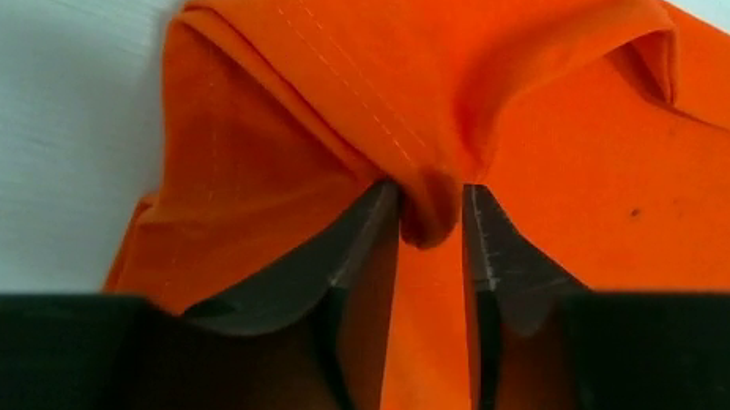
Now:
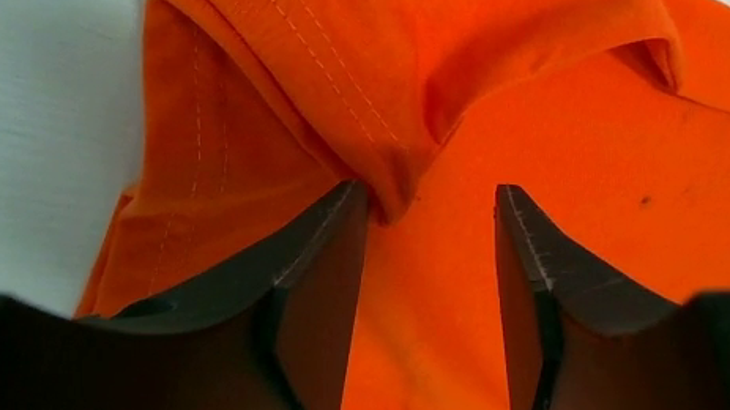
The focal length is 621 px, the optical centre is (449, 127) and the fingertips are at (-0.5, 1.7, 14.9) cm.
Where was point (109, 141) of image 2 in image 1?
[126, 150]
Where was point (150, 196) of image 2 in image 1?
[168, 203]
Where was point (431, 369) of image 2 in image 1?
[428, 379]
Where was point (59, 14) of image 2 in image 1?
[83, 31]
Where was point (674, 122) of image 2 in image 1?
[662, 136]
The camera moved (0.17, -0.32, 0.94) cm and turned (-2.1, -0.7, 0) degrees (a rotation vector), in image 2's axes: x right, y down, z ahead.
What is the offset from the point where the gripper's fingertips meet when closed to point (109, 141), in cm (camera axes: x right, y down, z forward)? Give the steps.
Same point in image 1: (126, 150)
Lens distortion: small
Corrected for the turn = (126, 150) rotated by (2.1, 0.7, 0) degrees = (136, 127)
Parallax in x = 136 - 109 = 27 px
Pixels from centre = 136 - 449 = -313 px
Depth = (focal length × move right - pixels from centre × move ahead) / parallax = (621 × 0.17 - (-313) × 0.94) / 27 = (105.57 - (-294.22)) / 27 = 399.79 / 27 = 14.8 cm
Right of the camera = (x - centre x) × depth / focal length = (109 - 449) × 14.8 / 621 = -8.1 cm
Down from the camera = (y - centre y) × depth / focal length = (141 - 127) × 14.8 / 621 = 0.3 cm
From the fingertips = (right, down, depth) - fingertips = (-8.1, 0.3, 14.8) - (-0.5, 1.7, 14.9) = (-7.6, -1.4, -0.1) cm
If I closed now, would that point be between the fingertips? no
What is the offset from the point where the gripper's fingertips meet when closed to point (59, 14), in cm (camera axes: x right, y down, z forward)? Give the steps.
Same point in image 1: (83, 31)
Lens distortion: small
Corrected for the turn = (83, 31) rotated by (2.1, 0.7, 0) degrees = (91, 8)
Parallax in x = 91 - 59 = 32 px
Pixels from centre = 91 - 449 = -358 px
Depth = (focal length × move right - pixels from centre × move ahead) / parallax = (621 × 0.17 - (-358) × 0.94) / 32 = (105.57 - (-336.52)) / 32 = 442.09 / 32 = 13.8 cm
Right of the camera = (x - centre x) × depth / focal length = (59 - 449) × 13.8 / 621 = -8.7 cm
Down from the camera = (y - centre y) × depth / focal length = (14 - 127) × 13.8 / 621 = -2.5 cm
From the fingertips = (right, down, depth) - fingertips = (-8.7, -2.5, 13.8) - (-0.5, 1.7, 14.9) = (-8.2, -4.2, -1.1) cm
If I closed now, would that point be between the fingertips? no
